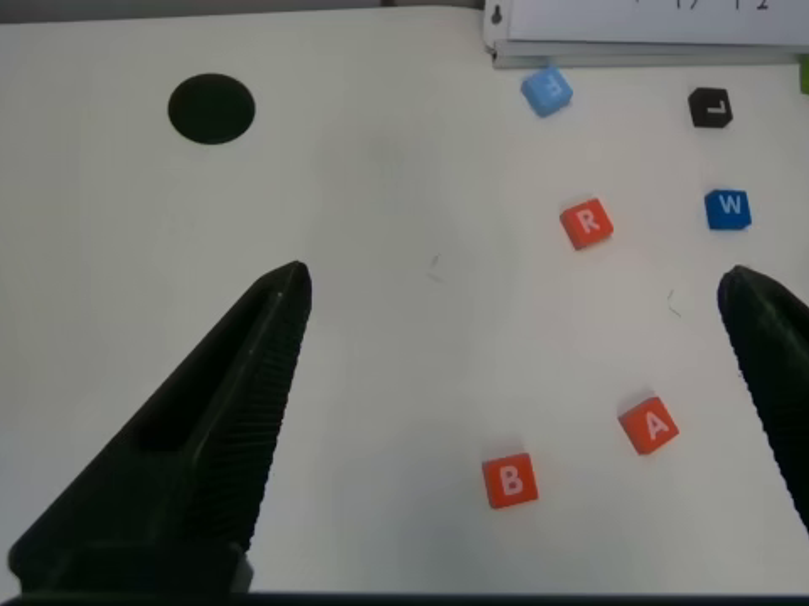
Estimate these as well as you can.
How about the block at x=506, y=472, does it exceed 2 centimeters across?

yes

